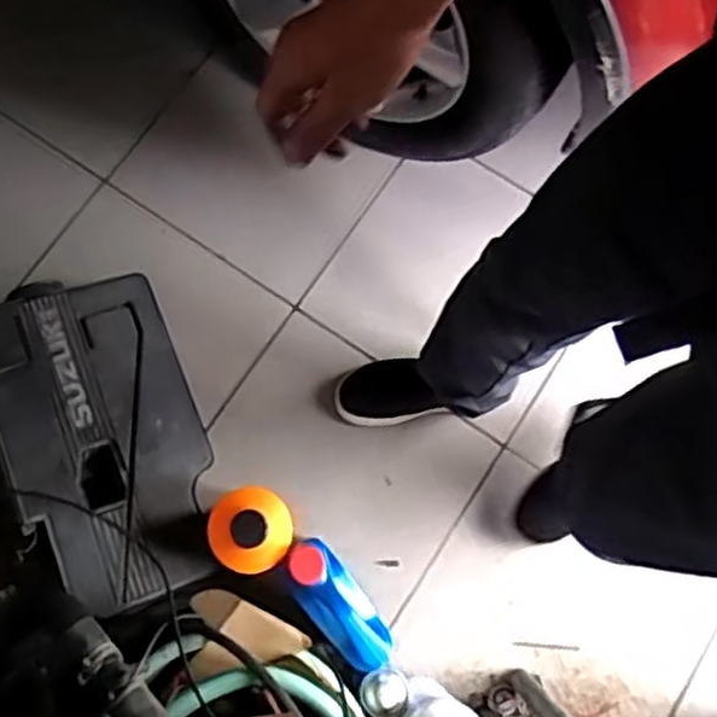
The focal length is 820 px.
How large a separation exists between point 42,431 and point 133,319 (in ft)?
0.753

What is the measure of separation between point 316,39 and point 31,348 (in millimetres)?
818

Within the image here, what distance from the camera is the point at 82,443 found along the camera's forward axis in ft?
3.797

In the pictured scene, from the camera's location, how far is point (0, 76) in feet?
6.318

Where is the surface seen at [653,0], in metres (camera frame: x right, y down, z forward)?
(0.368, -0.454, 1.068)

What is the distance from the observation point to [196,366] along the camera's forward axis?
1302 millimetres

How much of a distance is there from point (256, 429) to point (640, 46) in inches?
30.95

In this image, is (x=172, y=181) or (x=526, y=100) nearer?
(x=526, y=100)

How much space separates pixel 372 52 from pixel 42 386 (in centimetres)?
84.1

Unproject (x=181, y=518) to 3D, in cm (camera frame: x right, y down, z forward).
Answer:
(-26.1, 23.3, 118.3)

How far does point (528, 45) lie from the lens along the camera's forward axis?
116.1 centimetres

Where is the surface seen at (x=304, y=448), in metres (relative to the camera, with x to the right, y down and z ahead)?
(-0.089, 0.141, 1.303)

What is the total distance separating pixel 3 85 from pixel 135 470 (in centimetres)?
126.5

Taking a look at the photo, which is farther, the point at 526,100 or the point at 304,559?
the point at 526,100

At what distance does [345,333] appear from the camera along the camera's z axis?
138.6 centimetres

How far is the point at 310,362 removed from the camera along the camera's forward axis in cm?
136.1

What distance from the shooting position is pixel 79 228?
135.0 cm

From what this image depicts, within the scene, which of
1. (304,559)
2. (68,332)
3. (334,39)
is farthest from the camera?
(68,332)

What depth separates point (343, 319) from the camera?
1.391m

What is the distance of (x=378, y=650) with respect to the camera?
1.077m

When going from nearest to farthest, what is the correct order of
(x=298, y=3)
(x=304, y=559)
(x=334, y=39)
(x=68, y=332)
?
(x=334, y=39), (x=304, y=559), (x=68, y=332), (x=298, y=3)

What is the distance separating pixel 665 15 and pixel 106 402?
0.921m

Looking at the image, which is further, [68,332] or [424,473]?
[424,473]
